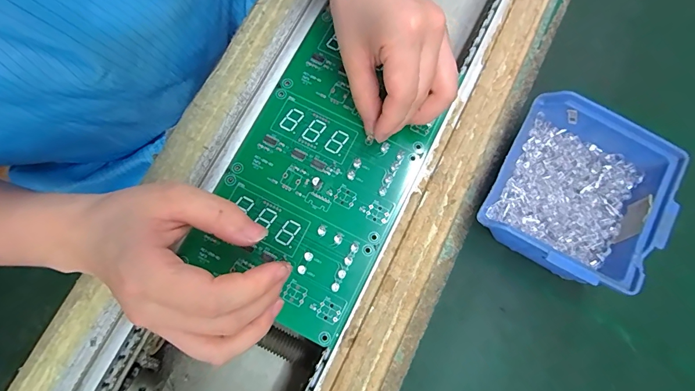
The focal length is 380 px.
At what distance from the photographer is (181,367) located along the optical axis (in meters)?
0.35

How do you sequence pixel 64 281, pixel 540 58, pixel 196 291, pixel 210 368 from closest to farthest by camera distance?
pixel 196 291
pixel 540 58
pixel 210 368
pixel 64 281

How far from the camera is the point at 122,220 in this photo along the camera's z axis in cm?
19.8

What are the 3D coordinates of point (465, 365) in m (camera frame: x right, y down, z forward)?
(0.078, 0.112, 0.253)

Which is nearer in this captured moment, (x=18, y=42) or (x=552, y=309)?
(x=18, y=42)

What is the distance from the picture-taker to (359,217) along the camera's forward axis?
11.01 inches

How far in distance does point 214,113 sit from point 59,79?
9.4 cm

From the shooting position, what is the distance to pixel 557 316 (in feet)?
0.86

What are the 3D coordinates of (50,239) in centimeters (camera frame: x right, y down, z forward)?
(-17.4, 2.6, 22.0)

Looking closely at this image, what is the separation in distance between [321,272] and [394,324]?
0.201 ft

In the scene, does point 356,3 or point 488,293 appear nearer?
point 356,3

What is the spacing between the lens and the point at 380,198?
28.2 cm

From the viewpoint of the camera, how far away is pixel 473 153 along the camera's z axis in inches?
11.07

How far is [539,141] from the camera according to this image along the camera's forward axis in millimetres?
268

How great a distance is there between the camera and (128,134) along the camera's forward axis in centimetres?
33.5

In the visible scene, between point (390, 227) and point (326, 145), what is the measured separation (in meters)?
0.08

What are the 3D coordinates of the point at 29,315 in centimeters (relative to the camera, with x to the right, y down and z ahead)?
(-77.2, 29.1, 91.0)

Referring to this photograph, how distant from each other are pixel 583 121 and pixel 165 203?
0.26 meters

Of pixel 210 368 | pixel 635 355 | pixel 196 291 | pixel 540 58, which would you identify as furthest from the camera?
pixel 210 368

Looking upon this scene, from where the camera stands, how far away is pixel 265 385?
0.35 meters

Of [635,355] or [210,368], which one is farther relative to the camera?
[210,368]

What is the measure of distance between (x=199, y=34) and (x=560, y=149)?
0.916ft

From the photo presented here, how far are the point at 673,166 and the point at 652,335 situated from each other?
11.5 cm
